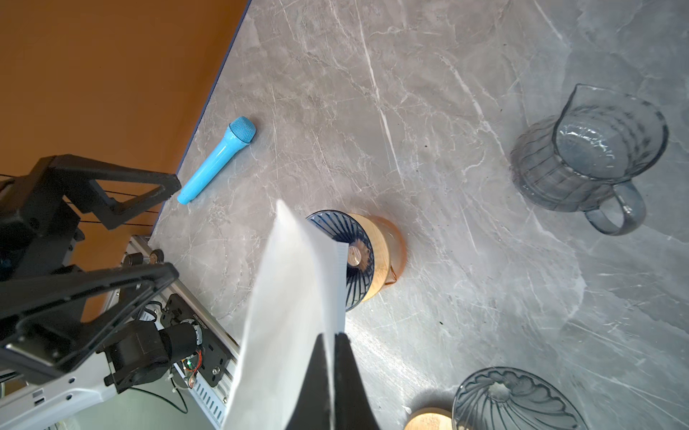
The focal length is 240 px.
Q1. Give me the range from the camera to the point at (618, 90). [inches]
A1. 11.4 inches

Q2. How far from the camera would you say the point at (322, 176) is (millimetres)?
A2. 429 millimetres

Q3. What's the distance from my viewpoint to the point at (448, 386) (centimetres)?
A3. 31.9 centimetres

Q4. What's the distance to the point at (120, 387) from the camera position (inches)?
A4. 14.2 inches

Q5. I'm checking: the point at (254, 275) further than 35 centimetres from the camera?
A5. yes

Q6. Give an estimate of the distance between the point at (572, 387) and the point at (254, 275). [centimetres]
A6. 46.8 centimetres

